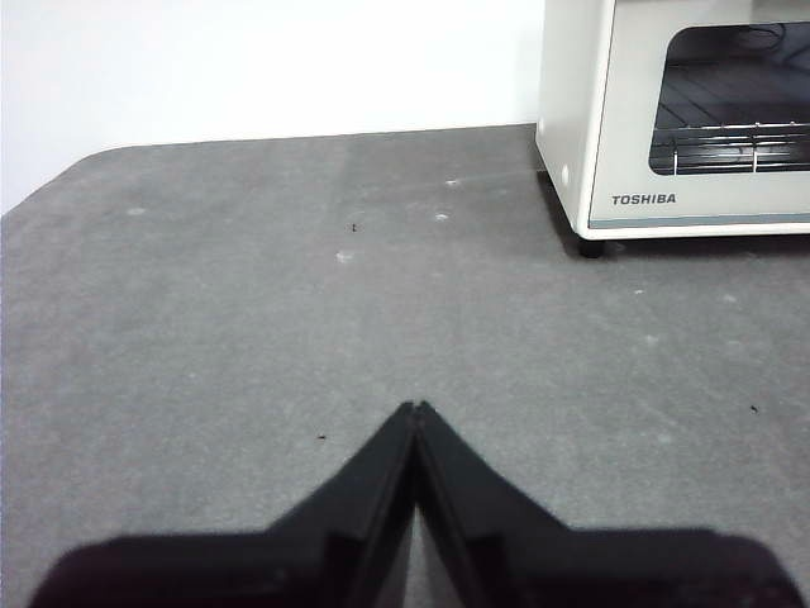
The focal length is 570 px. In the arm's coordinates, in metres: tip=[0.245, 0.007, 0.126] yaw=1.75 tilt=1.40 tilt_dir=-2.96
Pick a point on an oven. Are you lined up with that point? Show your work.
Oven: pixel (706, 161)
Spot straight below the gripper: below the image
Offset right in the image: about 0.183 m
Offset up in the image: about 0.272 m
Image right, in the arm's axes = (cos(yaw), sin(yaw)) = (cos(1.75), sin(1.75)) = (-0.178, 0.984)
Image up, in the arm's axes = (-sin(yaw), cos(yaw)) = (-0.984, -0.178)
Move = offset right * image right + offset up * image up = 0.183 * (-0.178, 0.984) + 0.272 * (-0.984, -0.178) = (-0.300, 0.132) m
New position = tip + move = (0.245, 0.007) + (-0.300, 0.132) = (-0.055, 0.139) m
Distance to move = sqrt((-0.300)^2 + 0.132^2) = 0.328 m
Lined up (within 0.02 m)? 0.328 >= 0.02, so no
